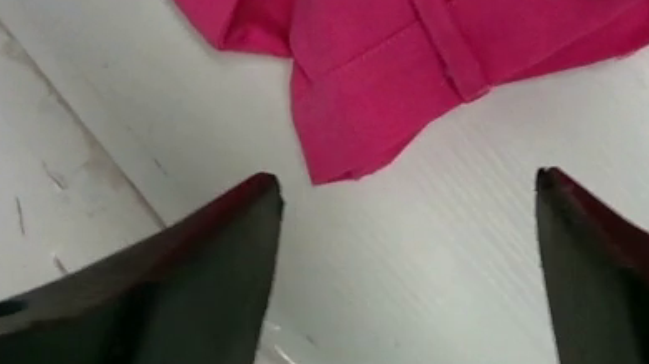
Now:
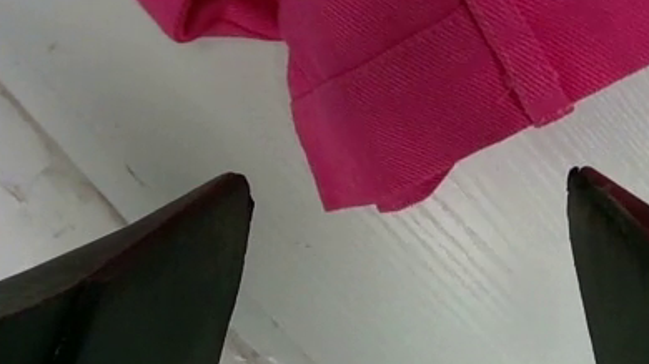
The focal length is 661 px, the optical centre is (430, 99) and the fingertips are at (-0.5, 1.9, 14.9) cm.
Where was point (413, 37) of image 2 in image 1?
[385, 42]
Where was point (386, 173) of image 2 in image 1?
[362, 145]
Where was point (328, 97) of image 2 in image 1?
[323, 88]
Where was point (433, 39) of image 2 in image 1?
[398, 43]
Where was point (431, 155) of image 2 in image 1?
[394, 128]
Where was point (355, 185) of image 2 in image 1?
[338, 157]
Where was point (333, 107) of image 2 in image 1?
[326, 95]
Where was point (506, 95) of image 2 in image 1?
[445, 81]
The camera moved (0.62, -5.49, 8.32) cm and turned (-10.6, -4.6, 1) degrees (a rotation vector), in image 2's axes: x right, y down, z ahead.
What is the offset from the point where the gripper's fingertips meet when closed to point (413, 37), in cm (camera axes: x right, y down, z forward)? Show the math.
Same point in image 1: (385, 42)
Lens distortion: small
With the camera's turn undone = (385, 42) rotated by (10.6, 4.6, -1) degrees = (436, -84)
Disparity in y = -84 - 37 = -121 px
Pixels from centre = -84 - 99 = -183 px
Depth = (focal length · move down - pixels from centre · move ahead) / disparity = (661 · (-5.49) - (-183) · 8.32) / (-121) = (-3628.89 - (-1522.56)) / (-121) = -2106.33 / (-121) = 17.4 cm
Right of the camera = (x - centre x) · depth / focal length = (413 - 430) · 17.4 / 661 = -0.4 cm
Down from the camera = (y - centre y) · depth / focal length = (37 - 99) · 17.4 / 661 = -1.6 cm
From the fingertips = (right, down, depth) - fingertips = (-0.4, -1.6, 17.4) - (-0.5, 1.9, 14.9) = (0.1, -3.5, 2.5) cm
Between the fingers? no
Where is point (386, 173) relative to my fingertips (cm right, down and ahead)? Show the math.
Same point in image 1: (362, 145)
Lens distortion: small
With the camera's turn undone = (362, 145) rotated by (10.6, 4.6, -1) degrees = (415, 23)
Disparity in y = 23 - 173 = -150 px
Pixels from centre = 23 - 99 = -76 px
Depth = (focal length · move down - pixels from centre · move ahead) / disparity = (661 · (-5.49) - (-76) · 8.32) / (-150) = (-3628.89 - (-632.32)) / (-150) = -2996.57 / (-150) = 20.0 cm
Right of the camera = (x - centre x) · depth / focal length = (386 - 430) · 20.0 / 661 = -1.3 cm
Down from the camera = (y - centre y) · depth / focal length = (173 - 99) · 20.0 / 661 = 2.2 cm
From the fingertips = (right, down, depth) - fingertips = (-1.3, 2.2, 20.0) - (-0.5, 1.9, 14.9) = (-0.8, 0.3, 5.1) cm
Between the fingers? no
